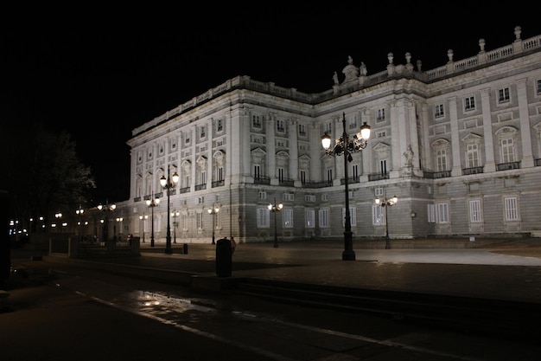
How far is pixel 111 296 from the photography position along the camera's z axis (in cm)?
1448

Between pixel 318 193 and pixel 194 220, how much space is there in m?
17.0

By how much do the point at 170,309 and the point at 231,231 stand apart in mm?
44151

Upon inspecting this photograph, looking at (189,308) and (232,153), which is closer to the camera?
(189,308)

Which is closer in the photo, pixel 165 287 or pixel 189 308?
pixel 189 308

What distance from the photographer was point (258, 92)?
58.6 meters

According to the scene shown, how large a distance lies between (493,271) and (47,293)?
14.4m

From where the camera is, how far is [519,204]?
45.2m

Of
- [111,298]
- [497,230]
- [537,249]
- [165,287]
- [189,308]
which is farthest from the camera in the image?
[497,230]

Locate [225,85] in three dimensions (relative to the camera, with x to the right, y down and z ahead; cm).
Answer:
(-572, -1223, 6056)

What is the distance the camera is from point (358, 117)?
5738 cm

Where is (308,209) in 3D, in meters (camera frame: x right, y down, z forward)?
(4.93, 3.74, 61.75)

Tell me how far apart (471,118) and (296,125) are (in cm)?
2178

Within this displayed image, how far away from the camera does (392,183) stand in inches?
2050

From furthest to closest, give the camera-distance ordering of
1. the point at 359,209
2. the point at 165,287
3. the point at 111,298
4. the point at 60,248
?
the point at 359,209 → the point at 60,248 → the point at 165,287 → the point at 111,298

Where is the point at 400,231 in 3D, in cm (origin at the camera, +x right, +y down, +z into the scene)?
(1385, 543, 5016)

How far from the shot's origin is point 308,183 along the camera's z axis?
62.7 meters

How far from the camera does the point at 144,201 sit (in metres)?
78.4

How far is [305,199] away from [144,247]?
21.7 metres

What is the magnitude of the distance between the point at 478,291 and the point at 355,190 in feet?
152

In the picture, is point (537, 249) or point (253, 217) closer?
point (537, 249)

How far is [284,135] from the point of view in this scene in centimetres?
6169

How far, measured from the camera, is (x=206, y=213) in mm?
61156
